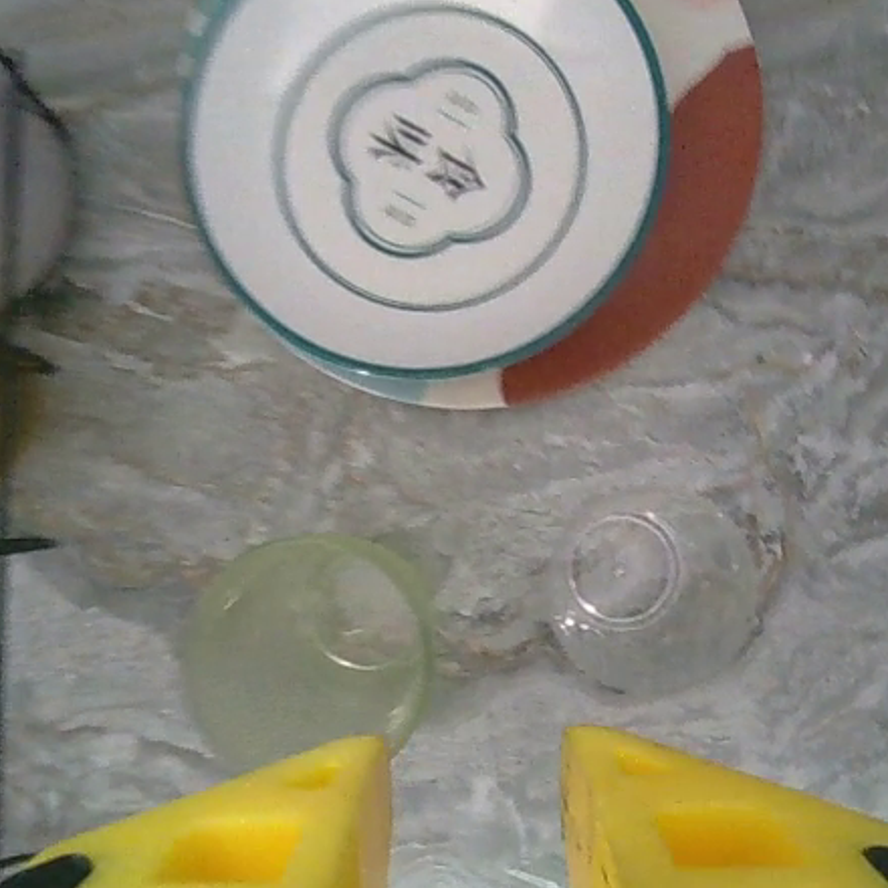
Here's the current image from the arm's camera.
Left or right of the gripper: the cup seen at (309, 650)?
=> left
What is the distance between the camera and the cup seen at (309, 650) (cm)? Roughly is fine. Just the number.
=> 24
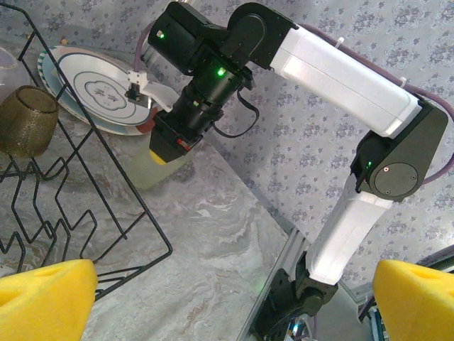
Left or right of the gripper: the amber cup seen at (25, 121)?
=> left
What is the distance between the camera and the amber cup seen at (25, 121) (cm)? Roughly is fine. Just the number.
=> 35
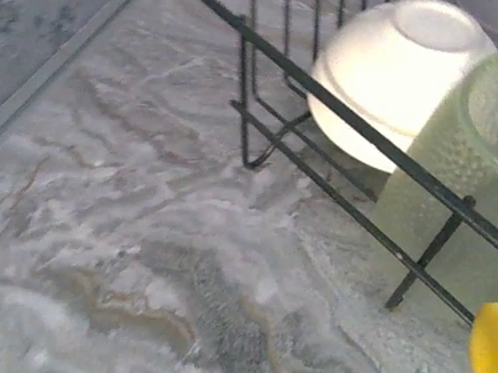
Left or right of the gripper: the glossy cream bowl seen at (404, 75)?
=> right
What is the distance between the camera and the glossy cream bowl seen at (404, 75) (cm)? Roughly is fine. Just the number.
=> 27
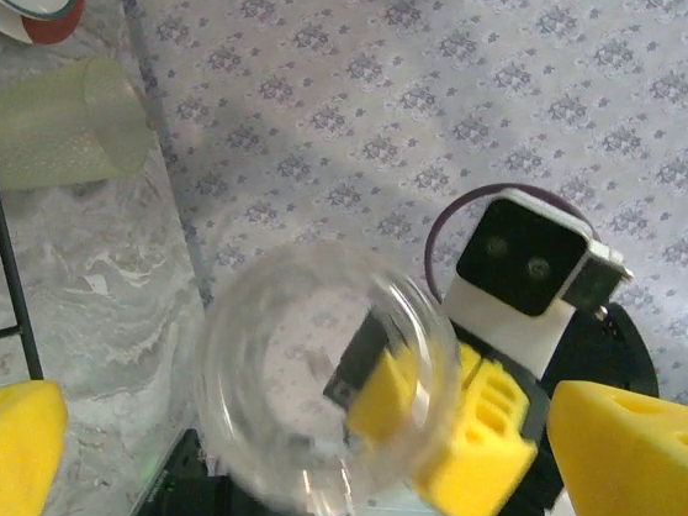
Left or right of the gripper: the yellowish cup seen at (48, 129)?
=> left
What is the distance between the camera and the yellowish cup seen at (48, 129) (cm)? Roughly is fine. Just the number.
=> 29
